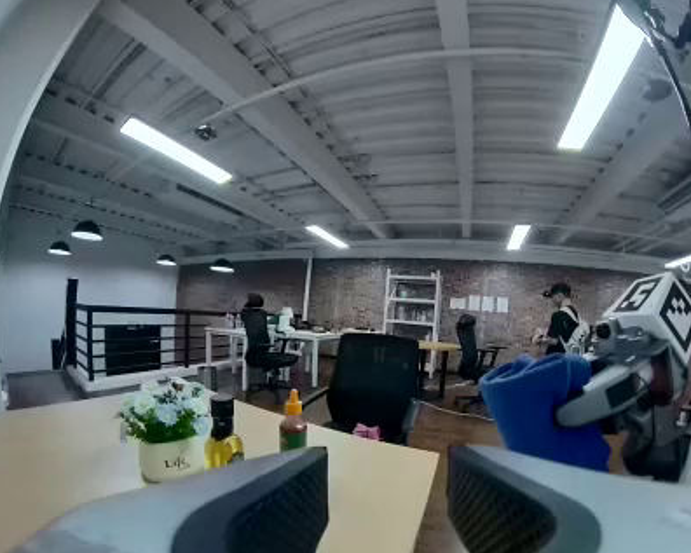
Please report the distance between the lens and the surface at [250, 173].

12.2 feet

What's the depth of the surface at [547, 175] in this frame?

8.8 feet

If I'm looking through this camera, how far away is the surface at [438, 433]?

7.0 feet

